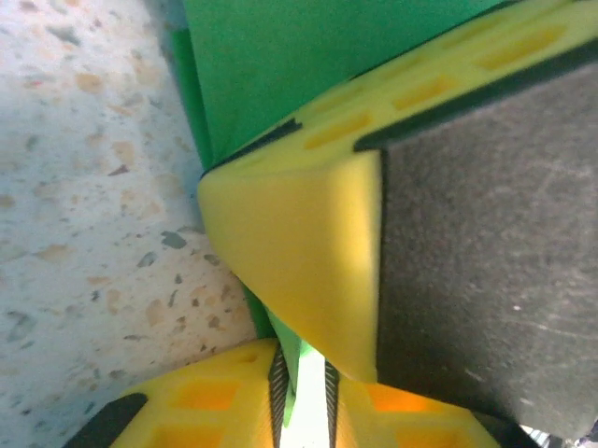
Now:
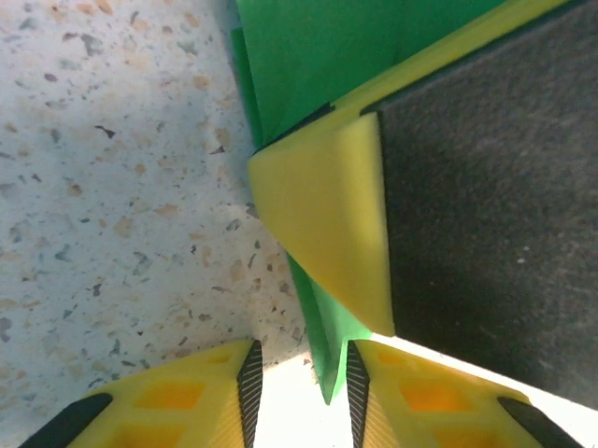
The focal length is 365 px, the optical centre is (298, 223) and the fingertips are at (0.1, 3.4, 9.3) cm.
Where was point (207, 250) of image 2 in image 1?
[115, 294]
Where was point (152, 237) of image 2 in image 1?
[35, 290]
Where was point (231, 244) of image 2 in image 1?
[145, 282]
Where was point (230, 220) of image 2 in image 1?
[142, 255]
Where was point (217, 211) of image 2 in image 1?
[123, 246]
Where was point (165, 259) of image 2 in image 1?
[56, 314]
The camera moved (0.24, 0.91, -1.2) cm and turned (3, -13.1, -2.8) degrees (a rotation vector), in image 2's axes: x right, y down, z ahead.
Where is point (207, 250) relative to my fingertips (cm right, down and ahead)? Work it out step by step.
Match in image 1: (115, 294)
Lens distortion: small
Without the rotation = (115, 294) rotated by (-3, 13.1, 2.8) degrees = (206, 301)
Disparity in y = 301 - 250 = 51 px
Pixels from centre = 301 - 223 = 78 px
Depth = (focal length * move down - pixels from centre * move ahead) / disparity = (365 * 0.91 - 78 * (-1.2)) / 51 = (332.15 - (-93.6)) / 51 = 425.75 / 51 = 8.3 cm
Right of the camera = (x - centre x) * depth / focal length = (207 - 298) * 8.3 / 365 = -2.1 cm
Down from the camera = (y - centre y) * depth / focal length = (250 - 223) * 8.3 / 365 = 0.6 cm
From the fingertips = (right, down, depth) - fingertips = (-2.1, 0.6, 8.3) - (0.1, 3.4, 9.3) = (-2.2, -2.8, -1.0) cm
Between the fingers? no
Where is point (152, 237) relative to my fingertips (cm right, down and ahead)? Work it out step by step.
Match in image 1: (35, 290)
Lens distortion: small
Without the rotation = (35, 290) rotated by (-3, 13.1, 2.8) degrees = (141, 291)
Disparity in y = 291 - 237 = 54 px
Pixels from centre = 291 - 223 = 68 px
Depth = (focal length * move down - pixels from centre * move ahead) / disparity = (365 * 0.91 - 68 * (-1.2)) / 54 = (332.15 - (-81.6)) / 54 = 413.75 / 54 = 7.7 cm
Right of the camera = (x - centre x) * depth / focal length = (152 - 298) * 7.7 / 365 = -3.1 cm
Down from the camera = (y - centre y) * depth / focal length = (237 - 223) * 7.7 / 365 = 0.3 cm
From the fingertips = (right, down, depth) - fingertips = (-3.1, 0.3, 7.7) - (0.1, 3.4, 9.3) = (-3.2, -3.1, -1.6) cm
Between the fingers? no
